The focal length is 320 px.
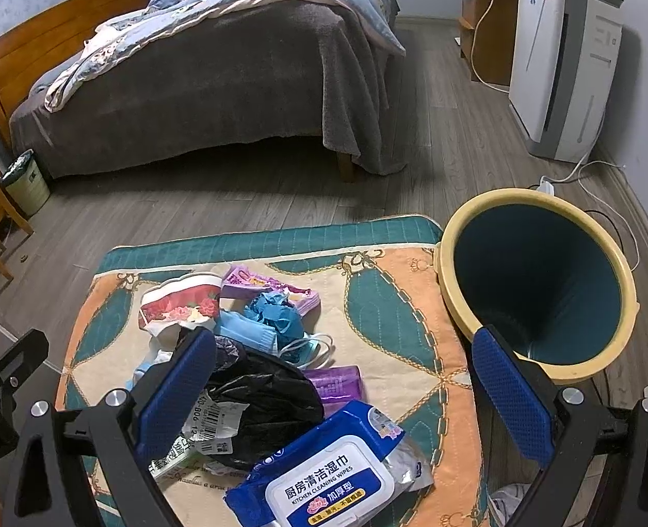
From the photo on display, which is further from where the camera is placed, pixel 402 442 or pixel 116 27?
pixel 116 27

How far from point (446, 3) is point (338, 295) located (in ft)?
10.282

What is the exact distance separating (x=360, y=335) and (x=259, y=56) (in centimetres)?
64.6

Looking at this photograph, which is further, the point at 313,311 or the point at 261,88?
the point at 261,88

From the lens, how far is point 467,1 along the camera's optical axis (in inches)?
41.74

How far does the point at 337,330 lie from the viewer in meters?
0.320

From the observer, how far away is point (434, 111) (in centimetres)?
103.6

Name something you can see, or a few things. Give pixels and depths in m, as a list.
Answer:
- rug [400,318]: 0.312 m

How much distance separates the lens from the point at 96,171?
41.79 inches

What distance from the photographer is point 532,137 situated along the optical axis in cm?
79.4

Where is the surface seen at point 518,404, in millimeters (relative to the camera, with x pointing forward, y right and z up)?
(70, 53, -40)

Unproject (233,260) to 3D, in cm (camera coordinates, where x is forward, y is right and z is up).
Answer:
(39.2, -11.4, 0.3)

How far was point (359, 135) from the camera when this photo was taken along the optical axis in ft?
2.330

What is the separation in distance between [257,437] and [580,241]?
446 millimetres

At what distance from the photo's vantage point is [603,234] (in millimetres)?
292

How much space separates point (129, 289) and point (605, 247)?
650 mm

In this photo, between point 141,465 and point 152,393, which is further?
point 152,393

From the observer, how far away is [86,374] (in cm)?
31.8
